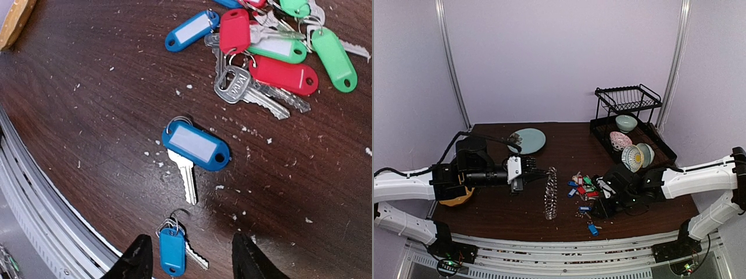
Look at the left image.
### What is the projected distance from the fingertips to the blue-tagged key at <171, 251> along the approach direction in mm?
The blue-tagged key at <171, 251> is 29 mm ahead.

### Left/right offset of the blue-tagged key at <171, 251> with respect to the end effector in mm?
That's 15 mm left.

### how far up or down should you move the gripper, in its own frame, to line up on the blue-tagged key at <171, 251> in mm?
Shift 52 mm down to line up.

